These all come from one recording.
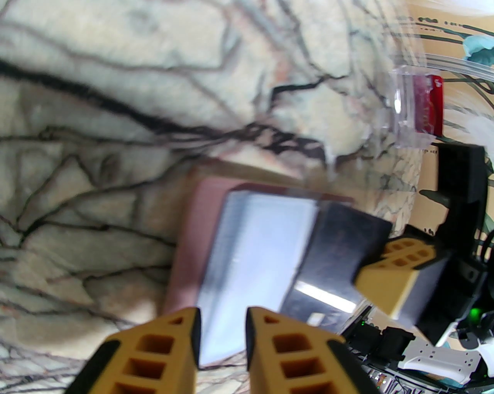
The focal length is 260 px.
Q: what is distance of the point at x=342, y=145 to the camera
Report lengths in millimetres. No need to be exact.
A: 169 millimetres
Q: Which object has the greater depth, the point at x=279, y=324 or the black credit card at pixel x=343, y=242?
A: The black credit card at pixel x=343, y=242
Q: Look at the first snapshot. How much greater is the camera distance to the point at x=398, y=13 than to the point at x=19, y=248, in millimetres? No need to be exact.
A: 198 millimetres
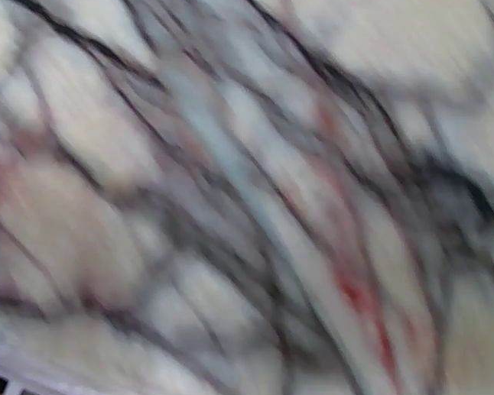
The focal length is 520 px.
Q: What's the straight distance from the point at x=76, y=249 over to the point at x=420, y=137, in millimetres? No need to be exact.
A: 102 millimetres
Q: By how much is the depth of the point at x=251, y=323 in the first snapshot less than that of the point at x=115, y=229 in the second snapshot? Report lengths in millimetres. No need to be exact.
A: 64 millimetres
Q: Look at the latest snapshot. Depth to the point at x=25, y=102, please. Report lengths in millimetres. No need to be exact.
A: 143 millimetres
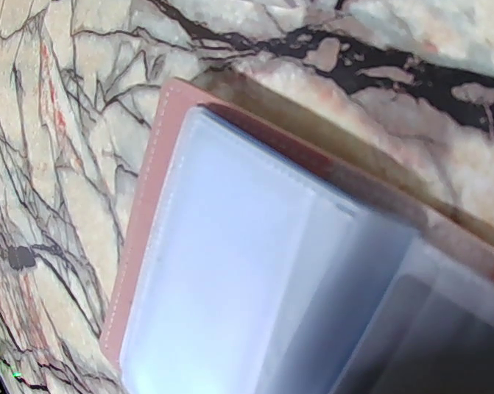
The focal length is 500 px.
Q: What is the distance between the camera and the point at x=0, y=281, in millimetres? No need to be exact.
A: 294 millimetres
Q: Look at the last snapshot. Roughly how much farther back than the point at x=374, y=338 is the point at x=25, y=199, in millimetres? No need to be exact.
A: 162 millimetres
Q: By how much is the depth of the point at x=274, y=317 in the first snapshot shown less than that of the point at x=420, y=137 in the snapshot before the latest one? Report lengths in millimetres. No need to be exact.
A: 63 millimetres
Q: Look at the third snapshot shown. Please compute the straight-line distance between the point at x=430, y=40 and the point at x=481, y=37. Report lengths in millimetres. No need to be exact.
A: 12 millimetres
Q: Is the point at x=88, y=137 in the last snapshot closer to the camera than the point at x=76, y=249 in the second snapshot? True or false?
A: False
